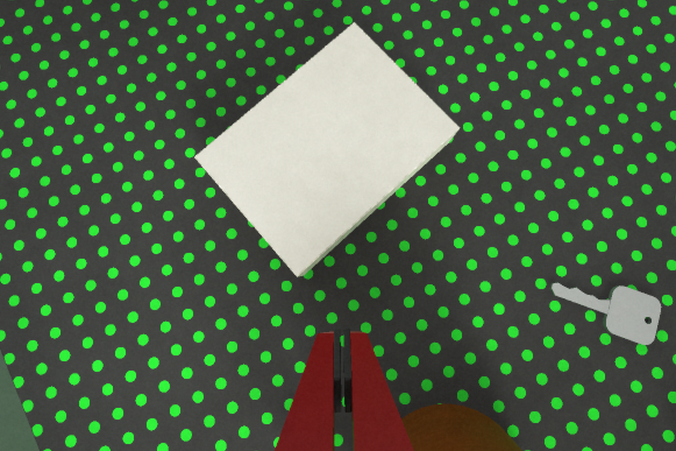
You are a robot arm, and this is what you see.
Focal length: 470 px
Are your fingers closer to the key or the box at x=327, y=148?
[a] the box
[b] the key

a

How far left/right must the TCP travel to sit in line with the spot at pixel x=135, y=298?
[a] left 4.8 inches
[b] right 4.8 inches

a

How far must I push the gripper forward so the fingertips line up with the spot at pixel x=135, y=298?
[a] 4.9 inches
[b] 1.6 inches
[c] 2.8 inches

a

